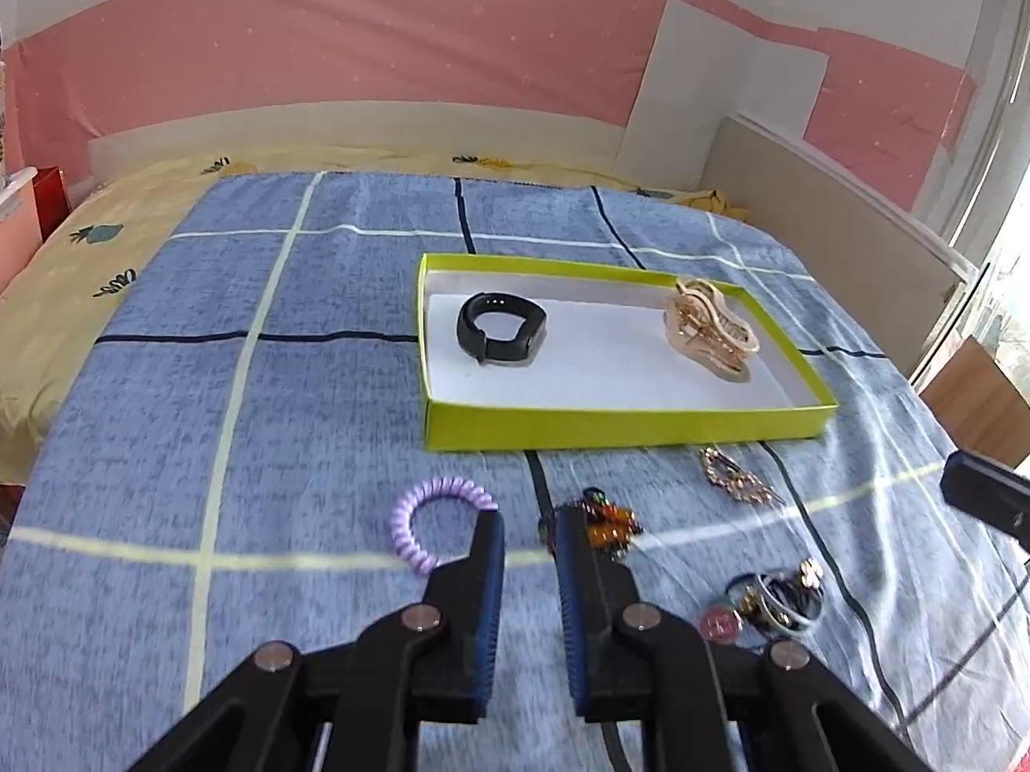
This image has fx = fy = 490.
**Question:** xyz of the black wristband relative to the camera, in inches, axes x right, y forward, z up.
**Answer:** (-1.2, 11.4, 1.3)

